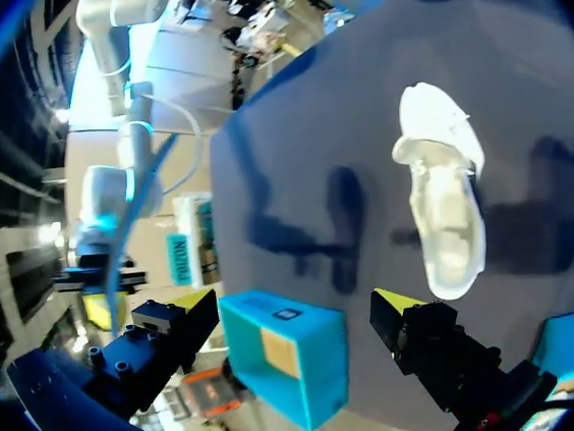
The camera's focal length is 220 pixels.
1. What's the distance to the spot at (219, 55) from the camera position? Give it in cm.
approximately 207.0 cm
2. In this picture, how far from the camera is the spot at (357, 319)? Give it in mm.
approximately 384 mm
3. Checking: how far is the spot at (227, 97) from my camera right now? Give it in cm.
approximately 222.2 cm
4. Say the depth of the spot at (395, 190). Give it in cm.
approximately 32.0 cm
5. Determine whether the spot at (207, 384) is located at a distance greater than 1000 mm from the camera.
yes
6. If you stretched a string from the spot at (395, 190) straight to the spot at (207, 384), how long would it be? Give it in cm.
approximately 375.6 cm
